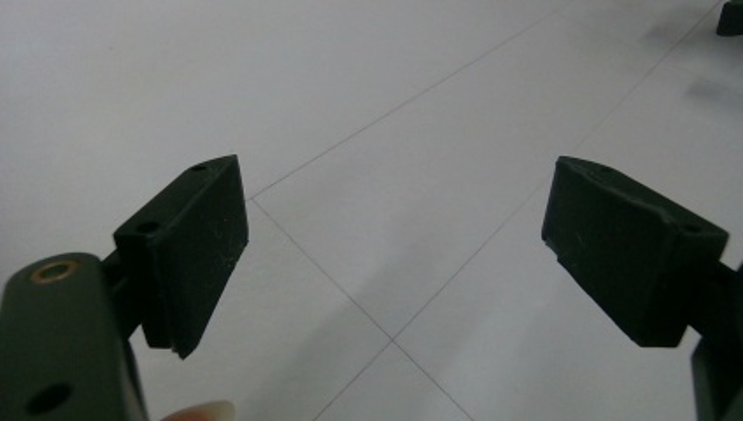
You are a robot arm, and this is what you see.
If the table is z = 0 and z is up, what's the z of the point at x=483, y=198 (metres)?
0.000

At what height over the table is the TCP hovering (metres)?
0.063

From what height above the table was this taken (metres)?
0.146

